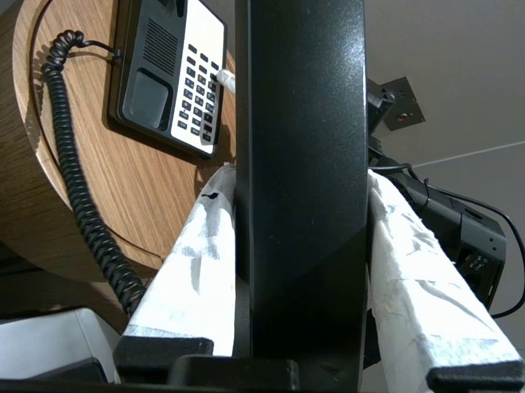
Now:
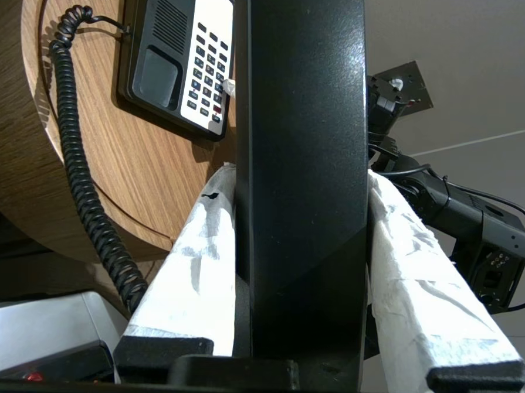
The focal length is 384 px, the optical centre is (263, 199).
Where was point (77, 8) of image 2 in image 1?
[68, 33]
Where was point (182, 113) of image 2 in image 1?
[173, 134]
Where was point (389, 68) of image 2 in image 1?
[381, 83]
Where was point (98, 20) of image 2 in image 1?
[89, 44]
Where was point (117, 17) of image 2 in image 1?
[108, 41]
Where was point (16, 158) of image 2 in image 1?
[7, 180]
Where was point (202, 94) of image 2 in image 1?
[193, 114]
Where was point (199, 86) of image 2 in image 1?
[189, 107]
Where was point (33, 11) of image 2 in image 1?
[24, 38]
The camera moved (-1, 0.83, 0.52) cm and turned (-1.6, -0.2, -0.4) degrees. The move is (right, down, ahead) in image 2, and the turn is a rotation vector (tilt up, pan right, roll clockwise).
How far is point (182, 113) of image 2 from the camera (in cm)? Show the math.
Match in image 1: (173, 134)
Lens distortion: small
Corrected for the turn = (173, 134) rotated by (1.6, 0.2, 0.4) degrees = (174, 122)
Shift in y = 122 - 113 = 9 px, too small to triangulate
Depth by eye ≈ 42.7 cm
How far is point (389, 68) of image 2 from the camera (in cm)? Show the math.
Match in image 1: (381, 83)
Lens distortion: small
Corrected for the turn = (381, 83) rotated by (1.6, 0.2, 0.4) degrees = (384, 72)
Shift in x = 384 - 389 = -5 px, too small to triangulate
Depth by eye ≈ 83.3 cm
